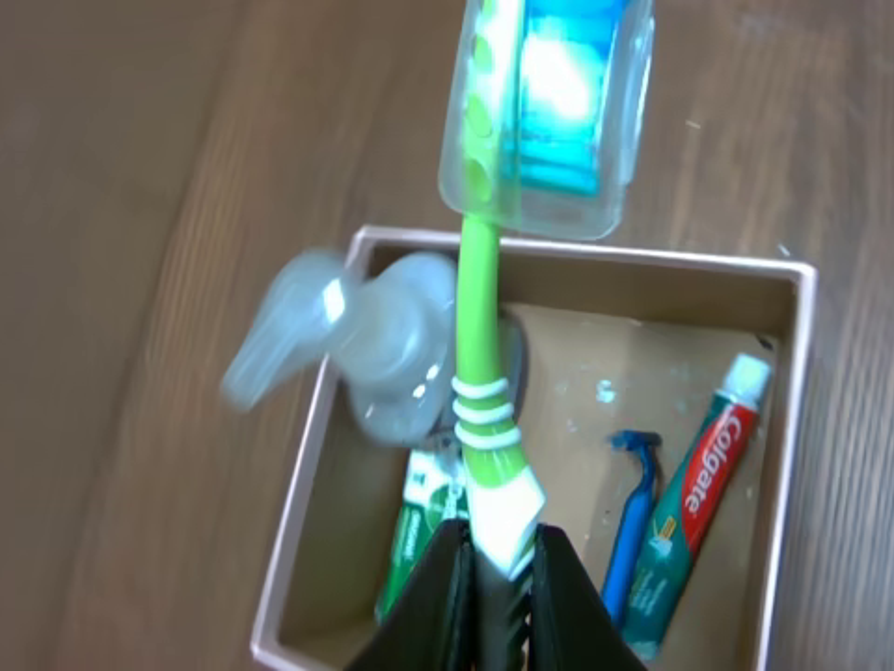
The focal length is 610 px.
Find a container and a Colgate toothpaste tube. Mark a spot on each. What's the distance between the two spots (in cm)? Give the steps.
Container: pixel (637, 317), depth: about 31.7 cm
Colgate toothpaste tube: pixel (684, 511), depth: about 27.7 cm
Gap across the image: about 9.1 cm
Depth gap = 31.7 - 27.7 = 4.0 cm
Total distance = sqrt(gap across the image^2 + depth gap^2) = sqrt(9.1^2 + 4.0^2) = 9.9 cm
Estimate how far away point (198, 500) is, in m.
0.406
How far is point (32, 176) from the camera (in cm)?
37.5
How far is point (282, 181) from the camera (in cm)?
44.3
